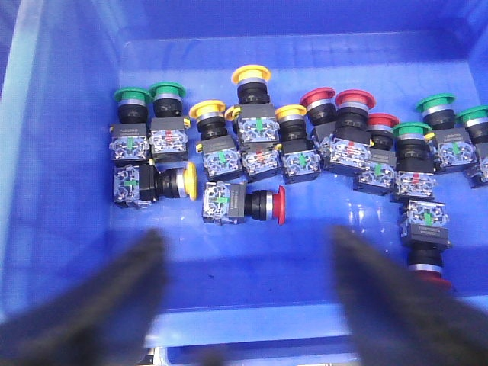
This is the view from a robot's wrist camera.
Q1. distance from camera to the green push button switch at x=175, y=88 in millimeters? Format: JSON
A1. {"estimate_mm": 376}

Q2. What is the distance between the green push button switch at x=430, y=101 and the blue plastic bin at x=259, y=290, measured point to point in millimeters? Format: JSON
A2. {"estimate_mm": 253}

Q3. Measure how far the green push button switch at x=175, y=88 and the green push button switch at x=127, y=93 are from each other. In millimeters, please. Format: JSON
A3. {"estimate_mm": 46}

